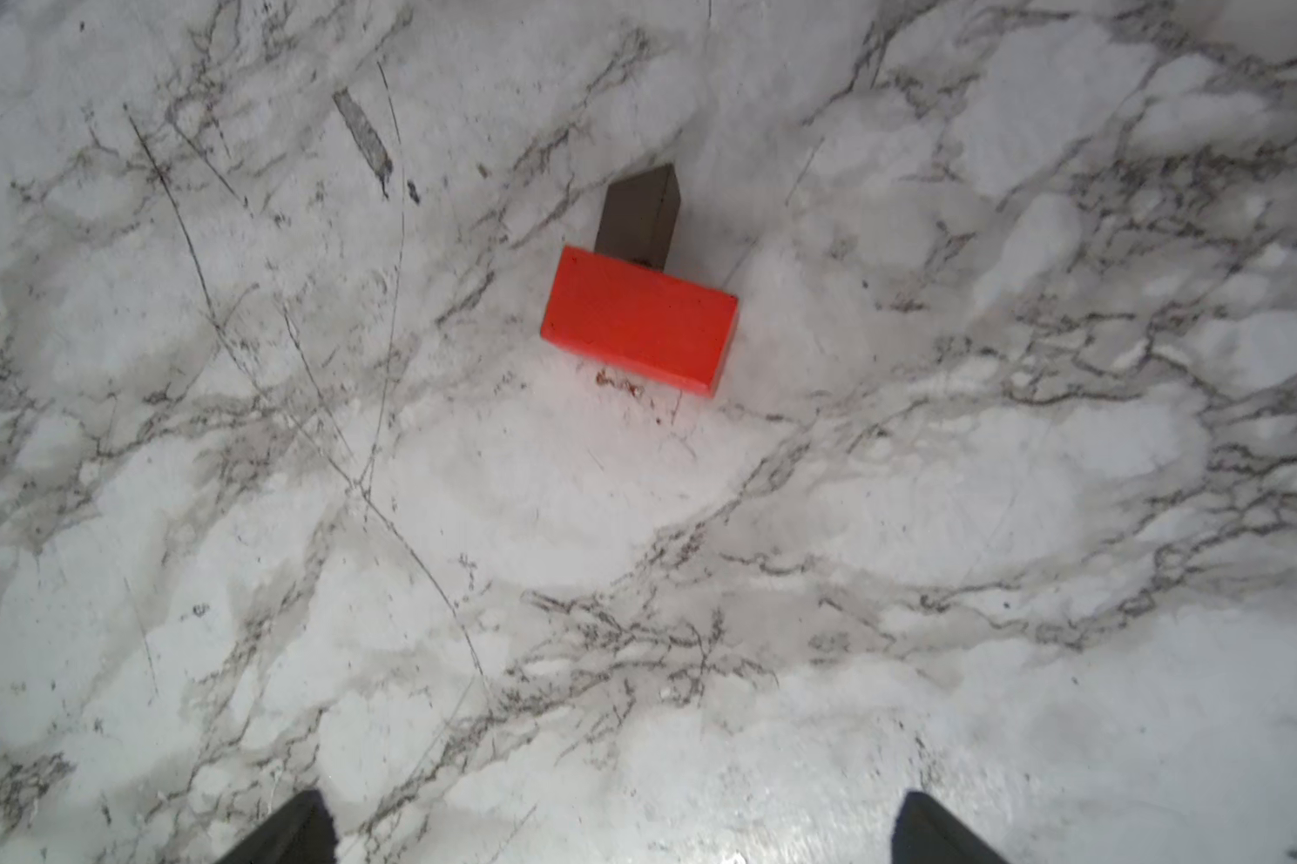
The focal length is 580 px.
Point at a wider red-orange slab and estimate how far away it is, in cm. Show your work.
Pixel: (630, 316)
Opposite edges: (551, 293), (727, 348)
Size in the image = √((727 - 551)² + (348 - 293)²) = 184 px
Real size ≈ 6.0 cm
Distance = focal length · real size / size in the image = 580 · 6.0 / 184 = 18.9 cm
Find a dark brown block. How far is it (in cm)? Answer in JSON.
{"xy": [641, 200], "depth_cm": 19.5}
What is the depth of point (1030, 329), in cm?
18.9
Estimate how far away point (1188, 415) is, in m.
0.181
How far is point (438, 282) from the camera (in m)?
0.233
